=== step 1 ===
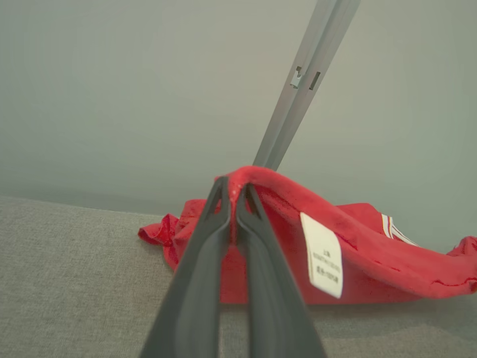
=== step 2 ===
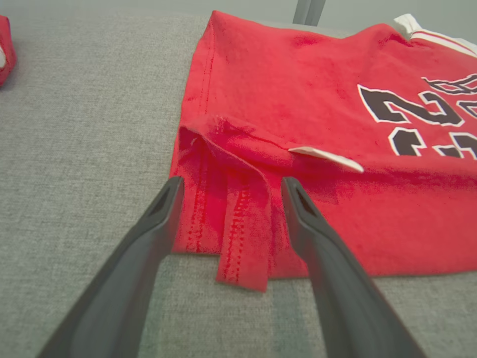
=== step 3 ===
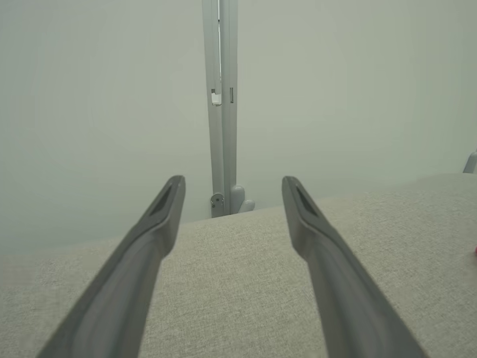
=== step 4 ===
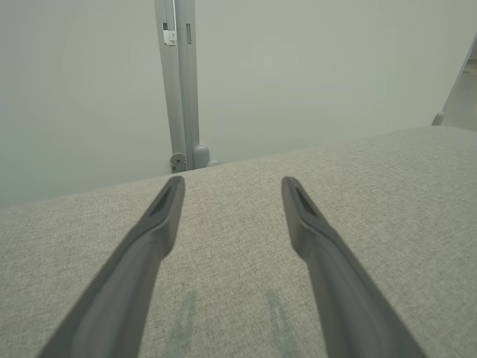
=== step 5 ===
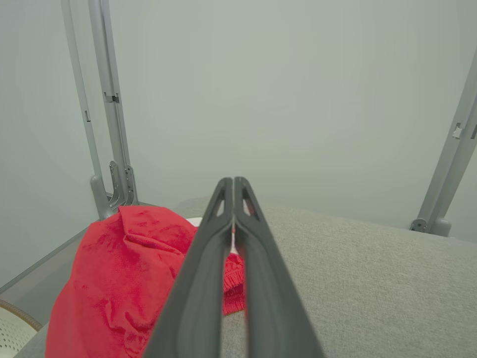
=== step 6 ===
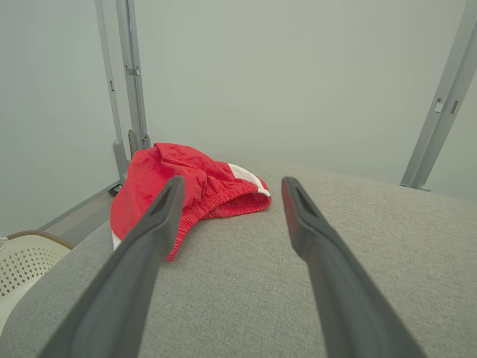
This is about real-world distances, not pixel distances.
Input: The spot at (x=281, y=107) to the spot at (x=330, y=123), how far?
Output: They're about 16.1 centimeters apart.
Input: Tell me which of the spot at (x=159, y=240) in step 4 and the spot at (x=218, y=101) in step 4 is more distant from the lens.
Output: The spot at (x=218, y=101) in step 4 is the more distant one.
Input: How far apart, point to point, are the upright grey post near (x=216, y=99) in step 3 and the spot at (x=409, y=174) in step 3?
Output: Approximately 75.6 centimeters.
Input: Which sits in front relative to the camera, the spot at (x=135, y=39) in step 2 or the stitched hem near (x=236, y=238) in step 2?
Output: The stitched hem near (x=236, y=238) in step 2 is nearer the lens.
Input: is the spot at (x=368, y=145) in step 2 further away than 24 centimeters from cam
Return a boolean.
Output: false
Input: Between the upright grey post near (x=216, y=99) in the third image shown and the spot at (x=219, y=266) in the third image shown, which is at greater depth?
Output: Looks like the upright grey post near (x=216, y=99) in the third image shown.
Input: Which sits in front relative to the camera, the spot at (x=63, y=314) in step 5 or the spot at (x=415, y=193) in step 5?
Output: Pretty sure it's the spot at (x=63, y=314) in step 5.
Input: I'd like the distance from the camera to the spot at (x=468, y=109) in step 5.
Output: That's 55.9 centimeters.
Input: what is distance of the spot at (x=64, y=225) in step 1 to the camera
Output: Somewhere near 22.5 centimeters.
